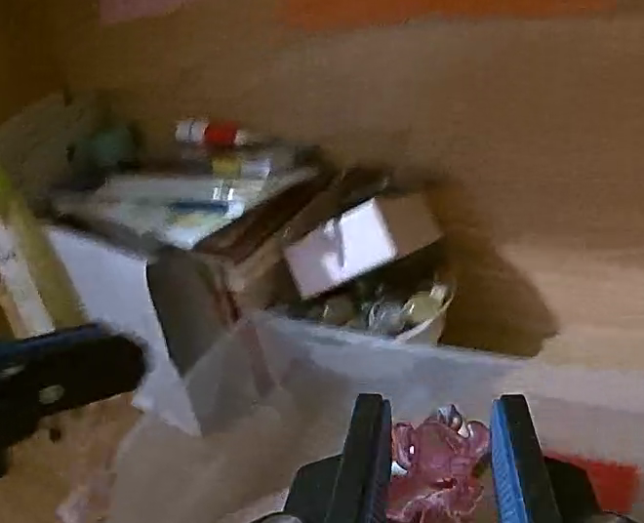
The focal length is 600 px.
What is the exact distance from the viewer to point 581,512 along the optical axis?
0.08 m

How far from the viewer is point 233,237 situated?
351 millimetres

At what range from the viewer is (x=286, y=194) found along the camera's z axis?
37.5 centimetres

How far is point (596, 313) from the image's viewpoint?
0.36 m

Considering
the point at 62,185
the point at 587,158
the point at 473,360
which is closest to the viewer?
the point at 473,360

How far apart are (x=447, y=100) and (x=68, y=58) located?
36.2 cm

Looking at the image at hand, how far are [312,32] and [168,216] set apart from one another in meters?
0.15

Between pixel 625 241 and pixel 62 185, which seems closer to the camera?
pixel 625 241

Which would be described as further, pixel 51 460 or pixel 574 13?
pixel 51 460

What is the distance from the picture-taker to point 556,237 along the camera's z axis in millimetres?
352

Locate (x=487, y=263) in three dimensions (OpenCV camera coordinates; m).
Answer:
(0.108, 0.002, 0.387)

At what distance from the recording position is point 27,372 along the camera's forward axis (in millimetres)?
160

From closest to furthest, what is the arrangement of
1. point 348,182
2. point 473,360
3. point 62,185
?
point 473,360, point 348,182, point 62,185

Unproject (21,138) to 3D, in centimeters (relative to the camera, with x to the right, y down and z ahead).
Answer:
(-25.8, -10.2, 45.9)

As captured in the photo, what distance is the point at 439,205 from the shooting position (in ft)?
1.26

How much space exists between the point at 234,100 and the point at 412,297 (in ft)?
0.65

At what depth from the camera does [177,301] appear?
34.2 cm

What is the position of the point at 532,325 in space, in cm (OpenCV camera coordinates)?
(14.1, 4.4, 38.9)

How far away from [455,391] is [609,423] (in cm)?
7.9

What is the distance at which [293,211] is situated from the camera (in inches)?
14.96

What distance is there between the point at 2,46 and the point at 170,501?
16.12 inches

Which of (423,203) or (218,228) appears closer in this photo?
(218,228)

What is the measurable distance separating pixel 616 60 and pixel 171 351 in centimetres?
29.7
